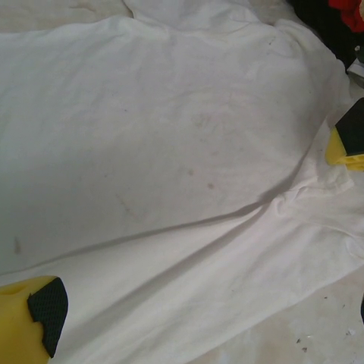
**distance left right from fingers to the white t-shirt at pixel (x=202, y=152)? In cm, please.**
Left: 1.2 cm

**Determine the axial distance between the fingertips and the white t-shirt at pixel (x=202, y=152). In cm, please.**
About 23.0 cm

